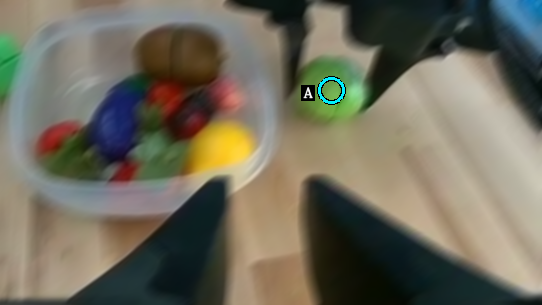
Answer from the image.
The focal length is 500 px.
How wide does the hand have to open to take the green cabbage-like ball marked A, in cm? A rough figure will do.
5 cm.

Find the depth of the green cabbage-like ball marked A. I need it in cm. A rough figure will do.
36 cm.

